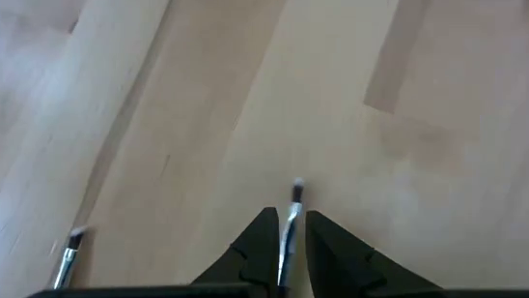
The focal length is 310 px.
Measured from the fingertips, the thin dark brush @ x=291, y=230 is 8 millimetres away.
